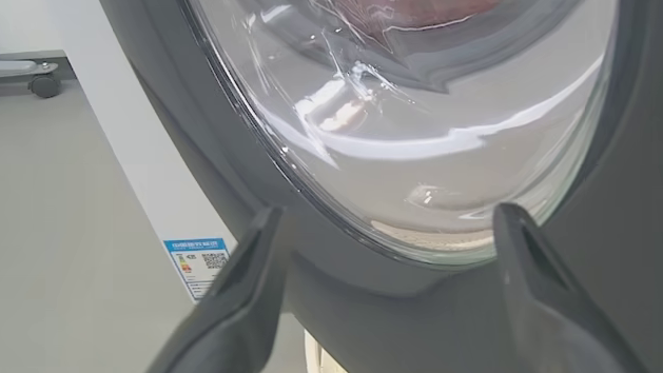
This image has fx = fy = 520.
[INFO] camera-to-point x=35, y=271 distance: 75 cm
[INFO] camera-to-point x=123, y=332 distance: 65 cm
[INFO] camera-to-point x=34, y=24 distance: 108 cm
